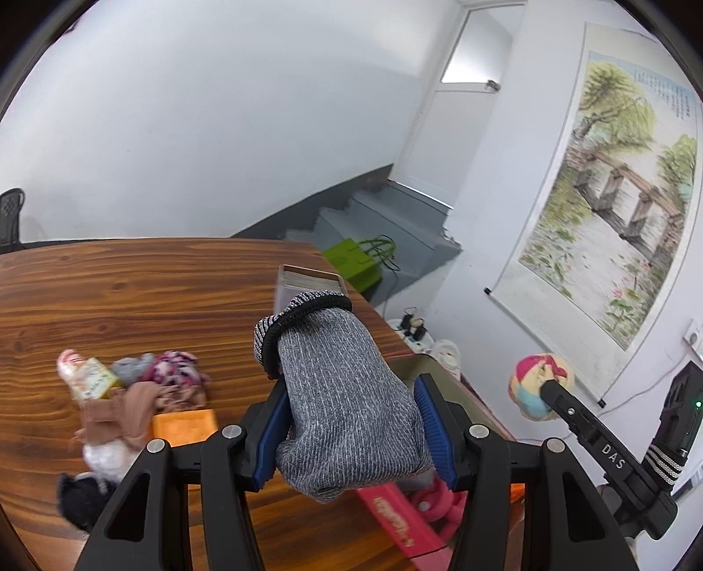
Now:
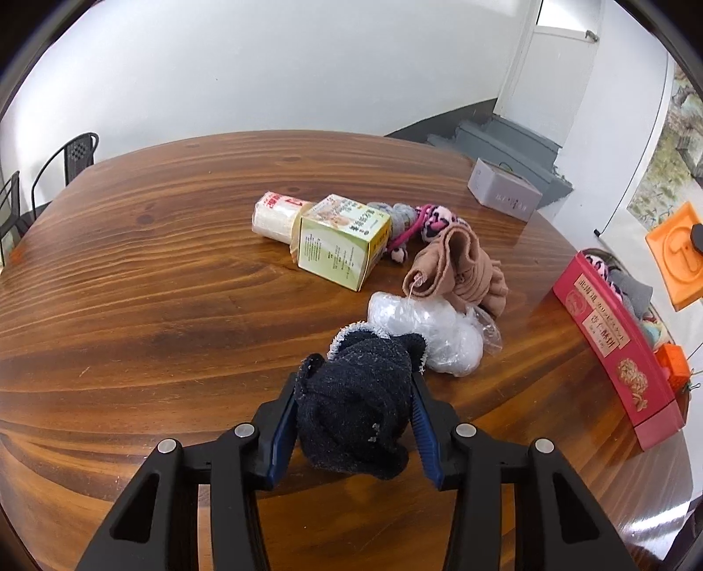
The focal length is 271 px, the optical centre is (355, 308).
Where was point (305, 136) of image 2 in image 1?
[148, 249]
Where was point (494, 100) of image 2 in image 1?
[390, 166]
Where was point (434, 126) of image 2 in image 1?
[326, 199]
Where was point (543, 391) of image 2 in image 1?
hidden
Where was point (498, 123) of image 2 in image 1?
[392, 189]
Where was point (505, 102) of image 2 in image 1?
[400, 168]
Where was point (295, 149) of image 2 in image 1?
[129, 270]
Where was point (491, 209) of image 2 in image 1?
hidden
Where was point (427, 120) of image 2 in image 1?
[318, 194]
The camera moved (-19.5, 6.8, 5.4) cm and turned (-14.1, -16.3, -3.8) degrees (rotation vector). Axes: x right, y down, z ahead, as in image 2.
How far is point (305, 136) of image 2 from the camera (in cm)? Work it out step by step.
Match in image 1: (148, 249)
Lens distortion: too large to triangulate
Depth ~ 44.4 cm
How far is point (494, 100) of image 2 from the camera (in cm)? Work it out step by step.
Match in image 1: (390, 166)
Lens distortion: too large to triangulate
Depth ~ 134.4 cm
